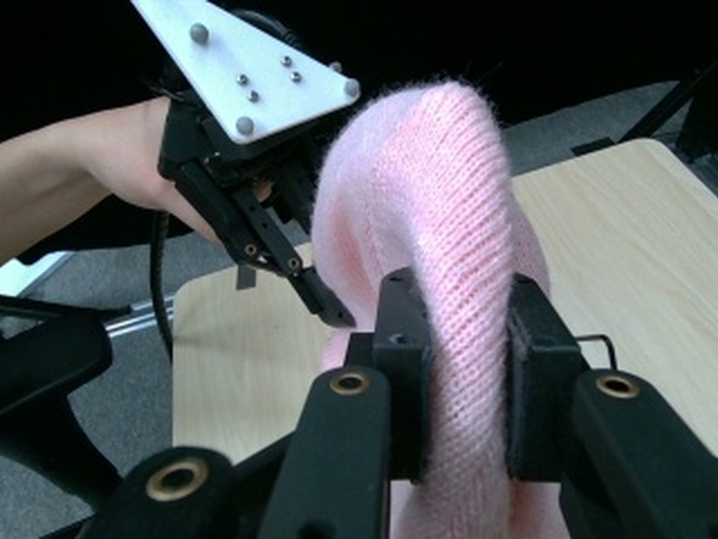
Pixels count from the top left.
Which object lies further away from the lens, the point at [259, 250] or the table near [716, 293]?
the table near [716, 293]
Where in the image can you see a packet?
I can't answer that: there isn't a packet in the photo.
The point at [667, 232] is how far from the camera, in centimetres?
~47 centimeters
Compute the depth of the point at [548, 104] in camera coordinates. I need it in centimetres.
~130 centimeters
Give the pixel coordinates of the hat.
[436, 212]
